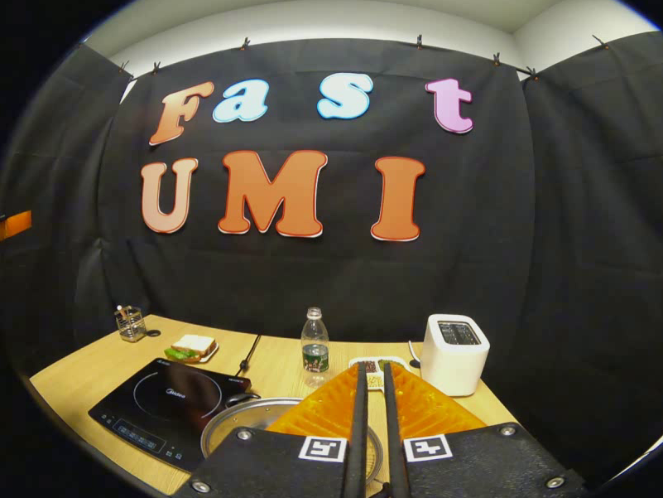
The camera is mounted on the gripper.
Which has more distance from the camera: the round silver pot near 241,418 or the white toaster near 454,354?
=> white toaster
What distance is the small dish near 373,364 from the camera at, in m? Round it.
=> 0.63
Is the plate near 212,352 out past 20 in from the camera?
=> yes
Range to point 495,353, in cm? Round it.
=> 83
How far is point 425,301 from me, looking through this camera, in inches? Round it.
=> 35
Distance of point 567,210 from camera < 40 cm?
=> no
